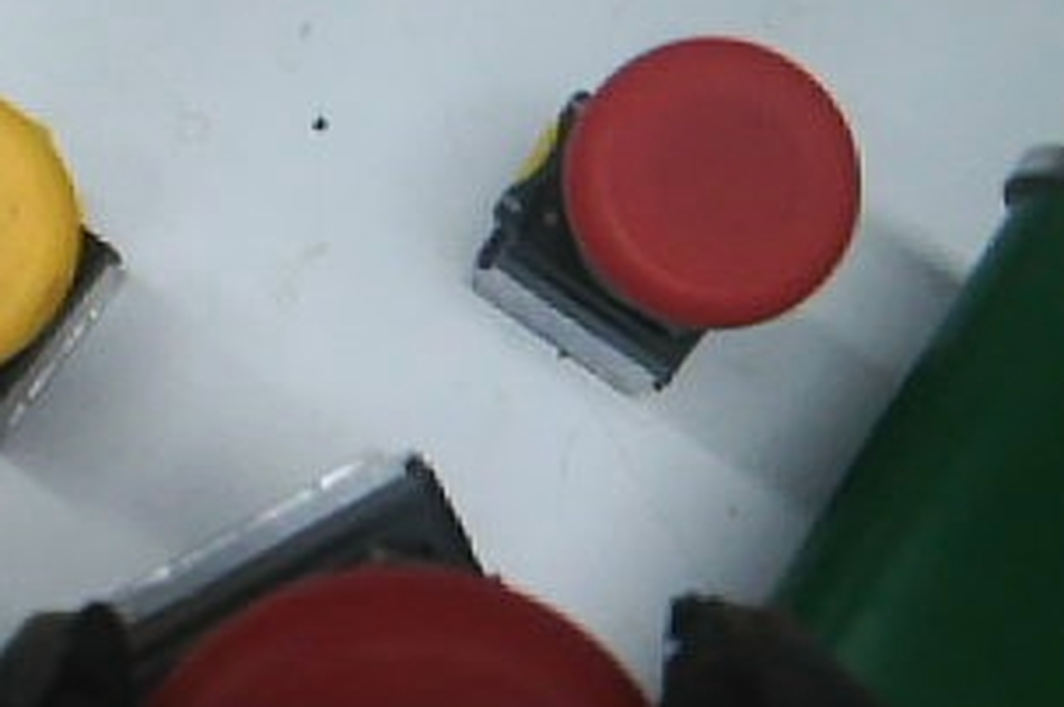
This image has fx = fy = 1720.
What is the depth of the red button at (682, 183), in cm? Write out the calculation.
Actual span ~ 3.8 cm
Opposite edges: (565, 183), (859, 183)
Span in pixels = 859 - 565 = 294 px
Distance = focal length * actual span / span in pixels = 1720 * 3.8 / 294 = 22.2 cm
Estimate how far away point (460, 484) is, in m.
0.287
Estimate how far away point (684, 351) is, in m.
0.258
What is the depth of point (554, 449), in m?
0.290
